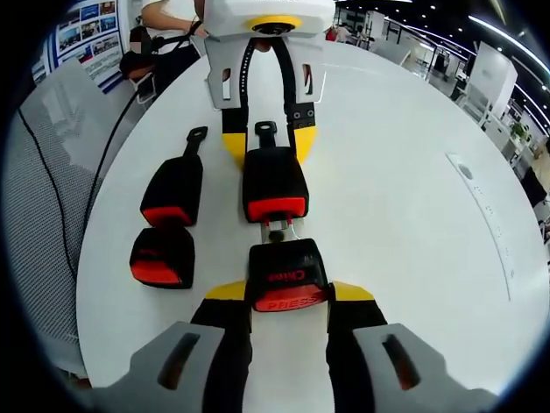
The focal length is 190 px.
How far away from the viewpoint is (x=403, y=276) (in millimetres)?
125

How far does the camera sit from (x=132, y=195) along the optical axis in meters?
0.177

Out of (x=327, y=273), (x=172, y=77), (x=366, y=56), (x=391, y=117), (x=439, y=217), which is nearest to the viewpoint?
(x=327, y=273)

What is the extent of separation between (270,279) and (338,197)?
105 millimetres

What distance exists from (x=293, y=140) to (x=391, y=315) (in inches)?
6.83

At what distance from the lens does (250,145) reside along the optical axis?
0.699 ft

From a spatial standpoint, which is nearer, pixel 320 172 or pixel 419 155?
pixel 320 172

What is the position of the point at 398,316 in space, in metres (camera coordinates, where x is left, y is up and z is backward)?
(-0.099, -0.089, -0.106)

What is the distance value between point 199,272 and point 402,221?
193 mm

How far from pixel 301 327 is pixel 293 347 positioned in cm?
1.6

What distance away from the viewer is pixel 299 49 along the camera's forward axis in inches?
4.25

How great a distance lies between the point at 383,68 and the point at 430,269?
30.19 inches

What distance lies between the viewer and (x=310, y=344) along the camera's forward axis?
102 mm

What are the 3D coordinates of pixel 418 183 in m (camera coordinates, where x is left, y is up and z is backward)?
(-0.181, 0.029, -0.184)

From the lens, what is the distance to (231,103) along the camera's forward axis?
0.433ft

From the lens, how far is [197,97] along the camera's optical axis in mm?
319

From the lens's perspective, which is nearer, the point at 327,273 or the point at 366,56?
the point at 327,273

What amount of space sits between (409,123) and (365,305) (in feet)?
1.174

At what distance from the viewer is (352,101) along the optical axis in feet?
0.957

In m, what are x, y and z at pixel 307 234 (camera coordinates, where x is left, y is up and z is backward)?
(-0.027, -0.023, -0.151)

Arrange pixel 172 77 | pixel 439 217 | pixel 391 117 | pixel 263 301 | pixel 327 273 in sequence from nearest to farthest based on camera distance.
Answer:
pixel 263 301 < pixel 327 273 < pixel 439 217 < pixel 391 117 < pixel 172 77

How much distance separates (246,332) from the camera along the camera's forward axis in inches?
2.56

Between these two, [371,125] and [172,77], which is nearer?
[371,125]
